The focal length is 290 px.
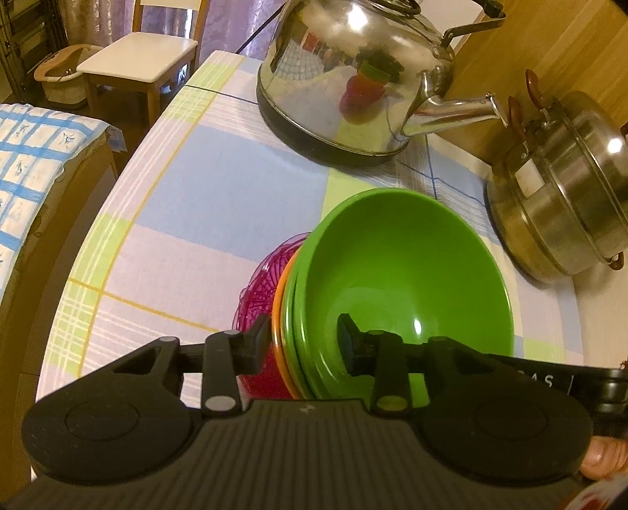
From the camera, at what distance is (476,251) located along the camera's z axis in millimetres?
172

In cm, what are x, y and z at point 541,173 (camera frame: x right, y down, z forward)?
(33.3, -10.5, 30.3)

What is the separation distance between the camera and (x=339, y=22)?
214mm

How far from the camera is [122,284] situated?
8.37 inches

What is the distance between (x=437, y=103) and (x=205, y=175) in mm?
250

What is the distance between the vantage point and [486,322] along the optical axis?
6.48 inches

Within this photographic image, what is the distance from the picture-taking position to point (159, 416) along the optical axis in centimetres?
5.1

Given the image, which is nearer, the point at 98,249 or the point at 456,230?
the point at 456,230

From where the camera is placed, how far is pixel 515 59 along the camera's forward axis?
30.7 centimetres

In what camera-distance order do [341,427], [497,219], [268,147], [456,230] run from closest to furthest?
[341,427] < [456,230] < [268,147] < [497,219]

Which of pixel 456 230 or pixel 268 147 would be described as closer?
pixel 456 230

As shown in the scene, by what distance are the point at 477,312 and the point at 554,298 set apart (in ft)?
1.43

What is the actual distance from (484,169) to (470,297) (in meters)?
0.44

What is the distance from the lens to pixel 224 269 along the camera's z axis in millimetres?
251

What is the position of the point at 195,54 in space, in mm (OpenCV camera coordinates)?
(-486, -856, 1019)

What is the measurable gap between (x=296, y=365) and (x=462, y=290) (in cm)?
13.1

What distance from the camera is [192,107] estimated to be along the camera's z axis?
321 millimetres

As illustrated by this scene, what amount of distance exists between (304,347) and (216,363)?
0.164 ft

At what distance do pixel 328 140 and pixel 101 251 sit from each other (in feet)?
0.85

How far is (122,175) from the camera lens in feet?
0.83

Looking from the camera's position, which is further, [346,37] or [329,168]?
[329,168]

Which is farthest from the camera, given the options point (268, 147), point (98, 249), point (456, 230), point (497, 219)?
point (497, 219)

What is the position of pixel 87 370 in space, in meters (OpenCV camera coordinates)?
(-0.175, 0.098, 0.171)
